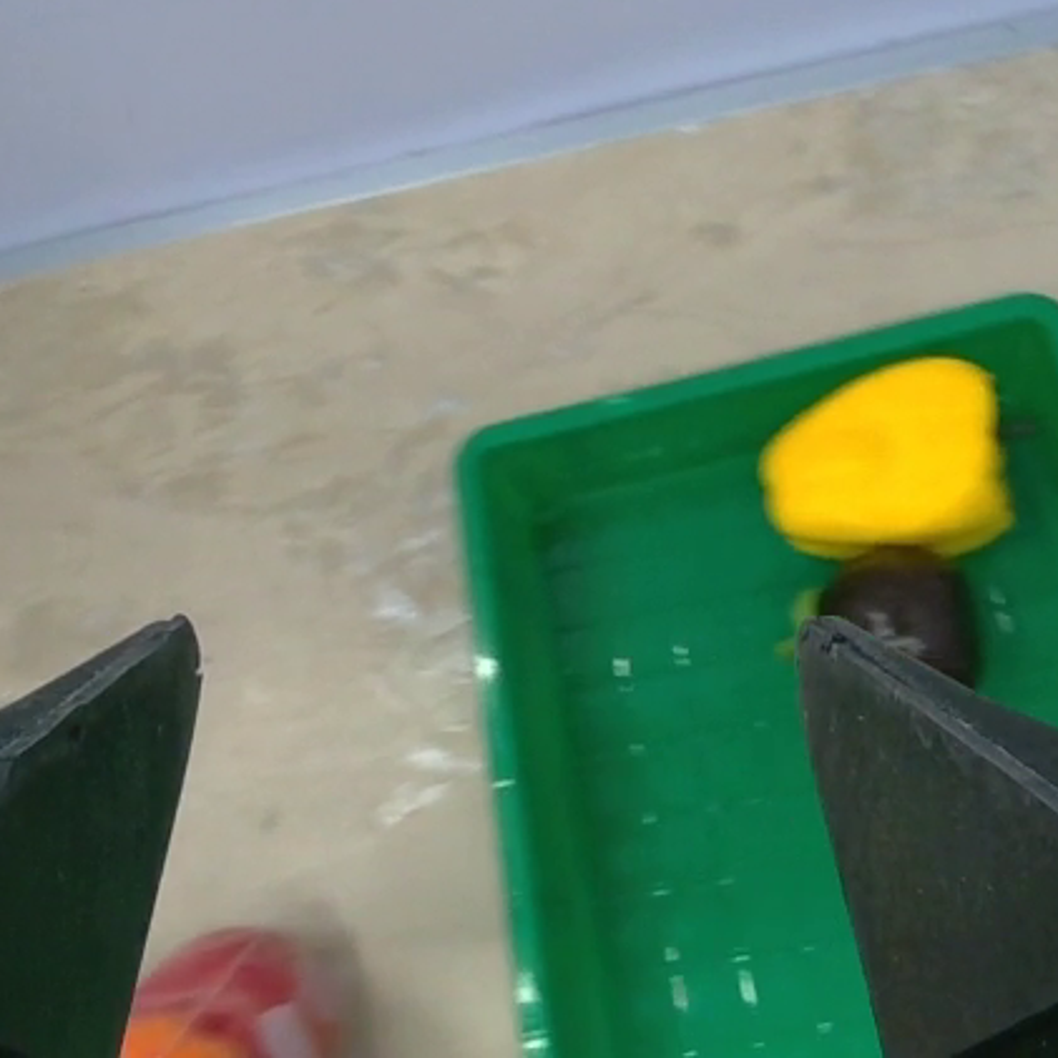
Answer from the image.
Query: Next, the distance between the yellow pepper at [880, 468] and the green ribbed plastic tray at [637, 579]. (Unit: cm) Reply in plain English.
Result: Straight-line distance, the yellow pepper at [880, 468] to the green ribbed plastic tray at [637, 579]: 11.9 cm.
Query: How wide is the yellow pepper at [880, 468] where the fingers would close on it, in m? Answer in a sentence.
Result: The real width of the yellow pepper at [880, 468] is roughly 0.087 m.
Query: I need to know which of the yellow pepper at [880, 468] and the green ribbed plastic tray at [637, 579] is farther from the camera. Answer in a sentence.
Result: In this photo, of the yellow pepper at [880, 468] and the green ribbed plastic tray at [637, 579], the more distant one is the green ribbed plastic tray.
